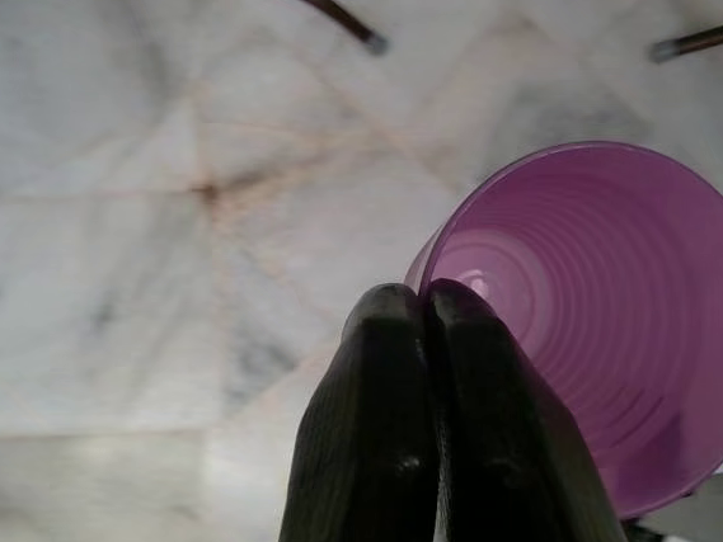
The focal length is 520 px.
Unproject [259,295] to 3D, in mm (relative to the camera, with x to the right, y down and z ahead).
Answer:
(-134, 32, 691)

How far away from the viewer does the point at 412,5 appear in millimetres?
738

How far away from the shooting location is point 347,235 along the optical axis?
68.7 centimetres

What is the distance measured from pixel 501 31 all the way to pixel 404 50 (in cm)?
15.3

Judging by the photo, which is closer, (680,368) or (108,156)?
(680,368)

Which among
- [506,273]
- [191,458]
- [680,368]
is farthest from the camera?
[191,458]

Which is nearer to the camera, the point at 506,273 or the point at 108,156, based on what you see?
the point at 506,273

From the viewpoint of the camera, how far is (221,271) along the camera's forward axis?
700 mm

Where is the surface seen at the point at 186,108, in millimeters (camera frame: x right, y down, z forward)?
(-255, -237, 757)

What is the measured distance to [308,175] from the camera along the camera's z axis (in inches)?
27.52

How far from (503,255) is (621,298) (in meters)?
0.036

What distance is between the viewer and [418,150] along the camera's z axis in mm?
695

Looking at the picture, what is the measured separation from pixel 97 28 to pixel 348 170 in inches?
18.91

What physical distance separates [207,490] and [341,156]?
18.56 inches

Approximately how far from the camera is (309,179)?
698 millimetres

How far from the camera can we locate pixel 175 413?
0.691 metres

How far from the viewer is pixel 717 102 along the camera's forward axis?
0.750 metres

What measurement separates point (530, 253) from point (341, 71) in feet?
2.052

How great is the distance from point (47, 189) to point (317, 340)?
480 mm

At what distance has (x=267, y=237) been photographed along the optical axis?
27.42 inches

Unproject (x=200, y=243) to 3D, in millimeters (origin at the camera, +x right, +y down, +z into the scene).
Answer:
(-218, -38, 709)

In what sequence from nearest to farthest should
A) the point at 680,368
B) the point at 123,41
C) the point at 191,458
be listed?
the point at 680,368 → the point at 191,458 → the point at 123,41

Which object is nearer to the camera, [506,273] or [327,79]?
[506,273]
